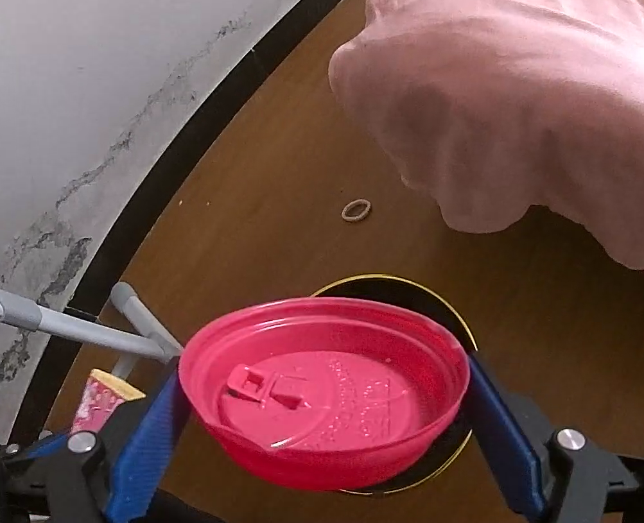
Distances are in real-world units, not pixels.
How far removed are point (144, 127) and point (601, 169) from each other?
0.86 metres

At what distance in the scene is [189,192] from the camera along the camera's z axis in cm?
91.3

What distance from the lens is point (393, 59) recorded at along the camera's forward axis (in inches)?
12.09

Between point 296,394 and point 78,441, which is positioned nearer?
point 78,441

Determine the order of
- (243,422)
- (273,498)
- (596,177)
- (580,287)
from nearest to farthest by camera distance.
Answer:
(243,422) → (596,177) → (580,287) → (273,498)

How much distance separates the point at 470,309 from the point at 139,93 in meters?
0.79

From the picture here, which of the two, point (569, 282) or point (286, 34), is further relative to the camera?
point (286, 34)

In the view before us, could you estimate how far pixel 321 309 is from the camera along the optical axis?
136 millimetres

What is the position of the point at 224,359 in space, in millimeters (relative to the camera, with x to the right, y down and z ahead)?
(-31, 31, 118)

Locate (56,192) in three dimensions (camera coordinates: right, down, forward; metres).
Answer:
(-0.566, -0.147, 0.693)

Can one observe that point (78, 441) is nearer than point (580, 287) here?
Yes

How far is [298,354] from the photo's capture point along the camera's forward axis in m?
0.13

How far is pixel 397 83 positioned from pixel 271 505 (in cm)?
68.1

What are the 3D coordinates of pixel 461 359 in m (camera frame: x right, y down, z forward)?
(0.040, 0.028, 0.106)

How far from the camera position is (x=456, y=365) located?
0.347 feet

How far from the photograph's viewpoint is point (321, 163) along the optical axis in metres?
0.81

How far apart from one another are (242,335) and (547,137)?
265 mm

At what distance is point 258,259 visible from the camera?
30.73 inches

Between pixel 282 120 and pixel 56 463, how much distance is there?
0.92m

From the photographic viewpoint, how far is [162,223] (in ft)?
2.98

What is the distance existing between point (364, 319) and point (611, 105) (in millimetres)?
245

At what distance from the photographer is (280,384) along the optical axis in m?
0.11

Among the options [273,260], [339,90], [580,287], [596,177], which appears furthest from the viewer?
[273,260]
